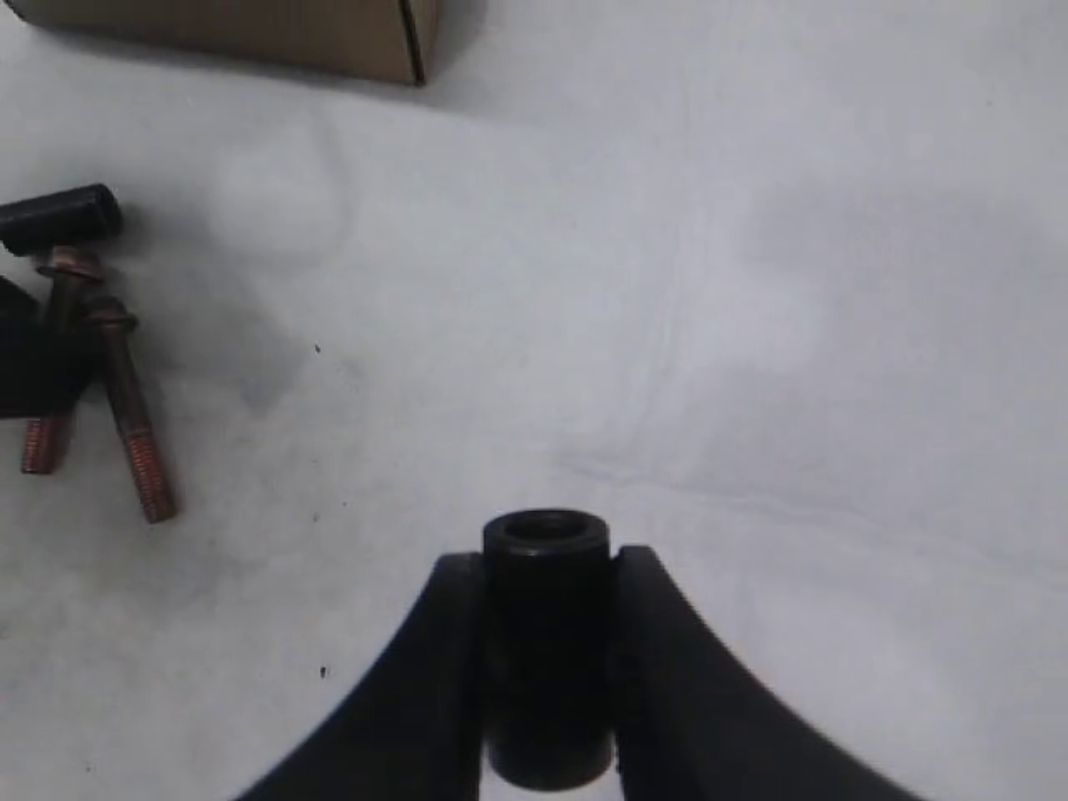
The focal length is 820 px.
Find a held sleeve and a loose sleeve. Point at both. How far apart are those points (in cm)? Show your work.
Held sleeve: at (548, 668), depth ≈ 10.3 cm
Loose sleeve: at (59, 217), depth ≈ 25.3 cm
Offset in the image plane ≈ 17.0 cm
Depth offset = 25.3 − 10.3 = 15.0 cm
Straight-line distance = √(offset in the image plane² + depth offset²) = √(17.0² + 15.0²) = 22.7 cm
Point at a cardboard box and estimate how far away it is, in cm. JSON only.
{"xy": [251, 35], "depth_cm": 27.2}
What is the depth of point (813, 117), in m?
0.293
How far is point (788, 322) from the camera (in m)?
0.278
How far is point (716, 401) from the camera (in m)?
0.272
